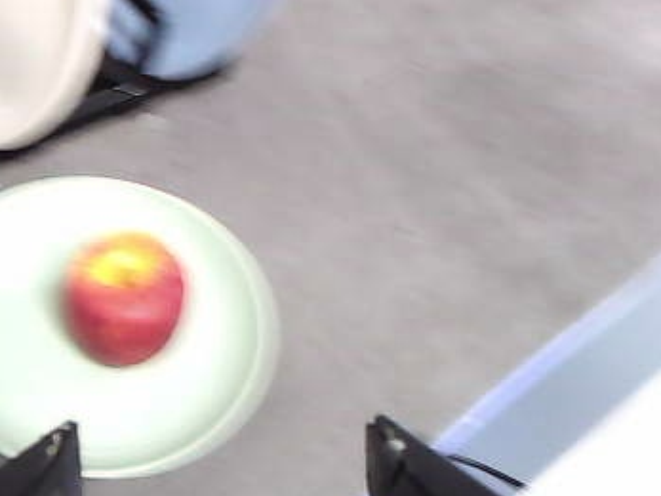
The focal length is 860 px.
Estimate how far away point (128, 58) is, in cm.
61.0
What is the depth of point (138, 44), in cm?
59.8
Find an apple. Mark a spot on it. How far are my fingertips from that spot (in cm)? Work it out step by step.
Where the fingertips would meet: pixel (225, 448), depth ≈ 13.3 cm
Apple: pixel (124, 287), depth ≈ 47.2 cm
Forward = object depth - fingertip depth = 47.2 - 13.3 = 33.9 cm
Right of the fingertips ≈ -5.5 cm
Down from the fingertips ≈ -2.0 cm
Distance = √(forward² + right² + down²) = √(33.9² + (-5.5)² + (-2.0)²) = 34.4 cm
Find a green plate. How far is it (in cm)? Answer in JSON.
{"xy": [2, 367], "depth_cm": 48.6}
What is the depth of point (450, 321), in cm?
57.4
